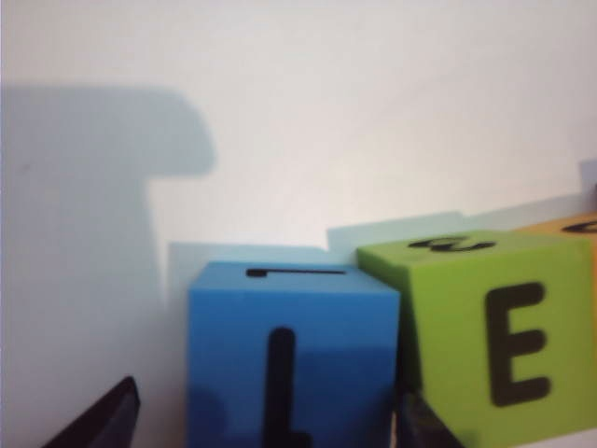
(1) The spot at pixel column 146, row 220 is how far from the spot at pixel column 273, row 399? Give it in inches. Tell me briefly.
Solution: I'd say 3 inches.
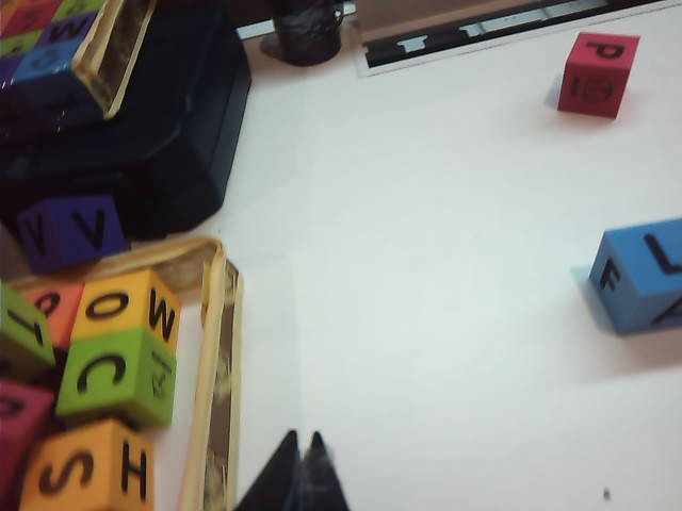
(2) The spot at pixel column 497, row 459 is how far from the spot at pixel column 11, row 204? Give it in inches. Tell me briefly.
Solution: I'd say 16 inches.
